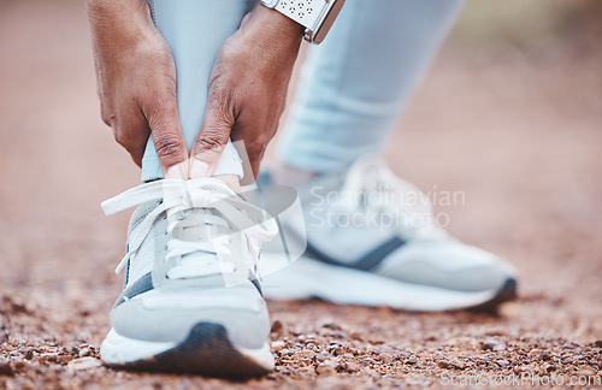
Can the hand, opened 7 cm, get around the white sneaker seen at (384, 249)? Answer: no
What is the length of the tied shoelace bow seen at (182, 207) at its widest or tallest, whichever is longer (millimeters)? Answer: 106 mm
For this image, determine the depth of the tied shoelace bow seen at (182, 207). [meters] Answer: 0.545 m
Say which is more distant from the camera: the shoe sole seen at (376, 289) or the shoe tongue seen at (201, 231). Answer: the shoe sole
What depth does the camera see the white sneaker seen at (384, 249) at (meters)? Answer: 0.778 m
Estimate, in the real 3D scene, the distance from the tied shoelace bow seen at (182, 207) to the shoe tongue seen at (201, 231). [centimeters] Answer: 2.0 cm
